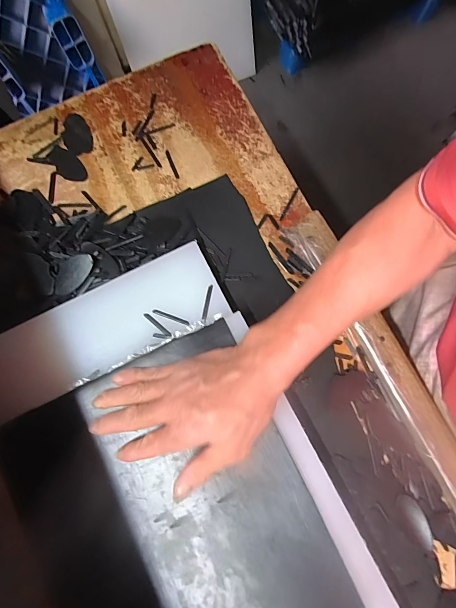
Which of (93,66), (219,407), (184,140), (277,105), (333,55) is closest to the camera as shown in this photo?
(219,407)

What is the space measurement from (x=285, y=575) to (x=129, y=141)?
0.500 metres

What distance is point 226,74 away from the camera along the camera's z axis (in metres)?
0.444

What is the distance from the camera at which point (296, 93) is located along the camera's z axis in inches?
59.85

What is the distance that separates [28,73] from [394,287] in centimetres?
145.0

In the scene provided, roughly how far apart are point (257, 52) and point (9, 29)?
886mm

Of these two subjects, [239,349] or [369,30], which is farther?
[369,30]

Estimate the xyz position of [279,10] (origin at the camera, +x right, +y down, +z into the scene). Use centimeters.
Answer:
(18.5, -106.1, 121.5)

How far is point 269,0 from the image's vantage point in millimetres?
1219

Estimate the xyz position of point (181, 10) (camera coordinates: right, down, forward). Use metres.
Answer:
(-0.194, -1.213, 1.390)

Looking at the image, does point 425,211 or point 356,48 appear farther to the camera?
point 356,48

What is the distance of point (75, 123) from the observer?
1.415ft

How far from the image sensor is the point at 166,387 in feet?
1.008

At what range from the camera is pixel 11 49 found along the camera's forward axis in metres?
1.112

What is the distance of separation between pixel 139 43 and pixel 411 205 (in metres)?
1.571

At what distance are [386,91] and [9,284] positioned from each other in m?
1.854

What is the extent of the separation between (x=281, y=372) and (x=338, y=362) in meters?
0.120

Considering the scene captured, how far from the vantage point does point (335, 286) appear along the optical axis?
0.974 ft

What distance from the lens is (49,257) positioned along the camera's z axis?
1.235 ft

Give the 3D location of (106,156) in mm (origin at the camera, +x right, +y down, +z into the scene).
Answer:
(-154, -186, 426)

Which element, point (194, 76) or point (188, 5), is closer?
point (194, 76)

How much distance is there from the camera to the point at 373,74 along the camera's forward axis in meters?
1.513

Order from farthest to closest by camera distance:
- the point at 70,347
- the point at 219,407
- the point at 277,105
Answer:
1. the point at 277,105
2. the point at 70,347
3. the point at 219,407
